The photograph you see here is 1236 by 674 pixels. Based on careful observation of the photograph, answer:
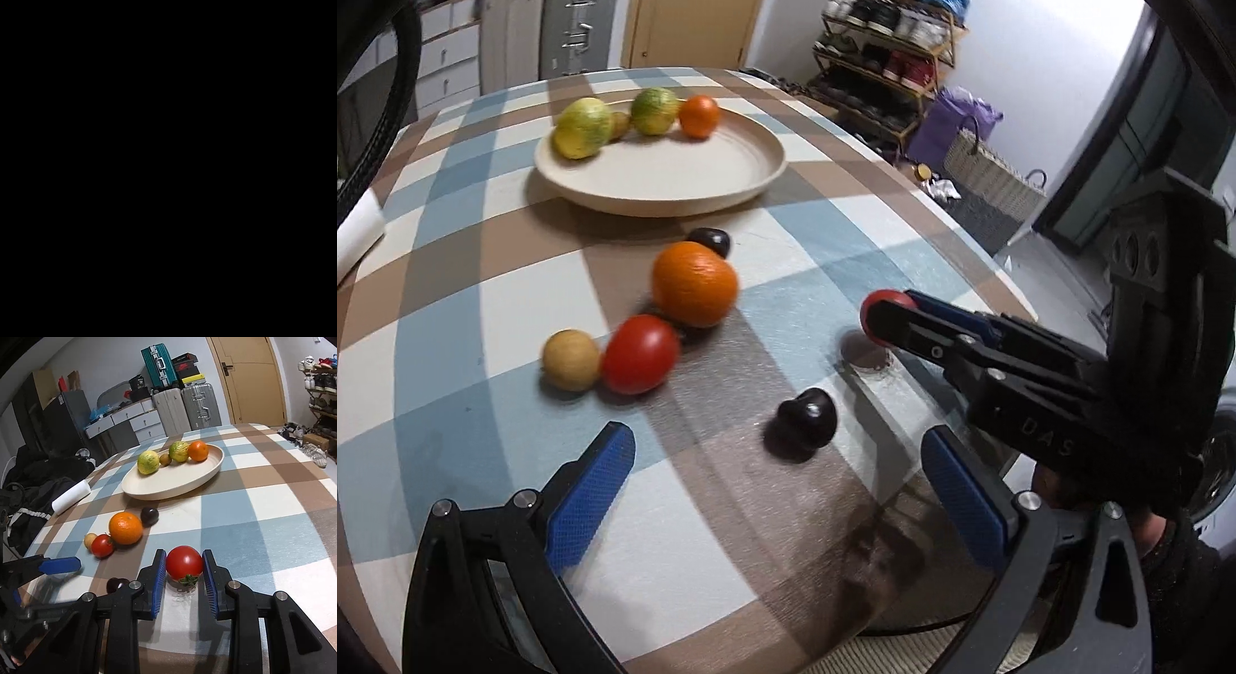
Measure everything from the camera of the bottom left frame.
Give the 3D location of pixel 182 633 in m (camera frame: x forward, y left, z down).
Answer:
(0.095, -0.008, 0.100)

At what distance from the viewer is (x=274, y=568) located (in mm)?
109

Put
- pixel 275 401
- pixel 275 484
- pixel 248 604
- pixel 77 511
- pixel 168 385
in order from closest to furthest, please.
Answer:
pixel 248 604 → pixel 275 484 → pixel 77 511 → pixel 168 385 → pixel 275 401

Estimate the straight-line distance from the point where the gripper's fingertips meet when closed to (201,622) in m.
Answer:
0.055

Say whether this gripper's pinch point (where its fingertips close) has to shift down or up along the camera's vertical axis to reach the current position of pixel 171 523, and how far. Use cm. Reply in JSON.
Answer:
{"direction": "up", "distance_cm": 2.2}

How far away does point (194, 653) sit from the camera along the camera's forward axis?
0.259 ft

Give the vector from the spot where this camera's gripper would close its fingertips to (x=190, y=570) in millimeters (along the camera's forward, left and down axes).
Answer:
(-14, -3, 4)

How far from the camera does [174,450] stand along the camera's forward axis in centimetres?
31.1

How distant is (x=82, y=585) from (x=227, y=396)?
95.53 inches

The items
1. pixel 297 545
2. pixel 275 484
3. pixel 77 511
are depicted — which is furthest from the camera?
pixel 77 511

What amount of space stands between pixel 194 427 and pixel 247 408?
97.0cm

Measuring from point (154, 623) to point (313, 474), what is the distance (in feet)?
1.002

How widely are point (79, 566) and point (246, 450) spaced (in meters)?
0.378

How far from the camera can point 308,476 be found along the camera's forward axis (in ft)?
0.587

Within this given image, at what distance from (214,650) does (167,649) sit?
0.036 m

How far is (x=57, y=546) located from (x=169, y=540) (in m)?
0.249

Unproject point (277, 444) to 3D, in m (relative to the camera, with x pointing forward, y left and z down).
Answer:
(0.299, -0.259, -0.156)

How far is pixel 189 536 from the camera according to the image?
17.4cm

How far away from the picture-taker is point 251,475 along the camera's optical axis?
8.99 inches

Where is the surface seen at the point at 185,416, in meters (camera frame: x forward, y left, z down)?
(1.589, -0.162, -0.996)

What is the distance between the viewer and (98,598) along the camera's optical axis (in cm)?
7.2

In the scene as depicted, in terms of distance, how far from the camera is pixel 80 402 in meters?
1.754

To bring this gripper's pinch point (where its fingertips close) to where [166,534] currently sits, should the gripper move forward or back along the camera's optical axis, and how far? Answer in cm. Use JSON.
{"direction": "forward", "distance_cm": 6.5}

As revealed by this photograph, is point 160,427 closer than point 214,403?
No

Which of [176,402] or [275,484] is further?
[176,402]

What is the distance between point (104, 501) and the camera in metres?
0.332

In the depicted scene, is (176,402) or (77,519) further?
(176,402)
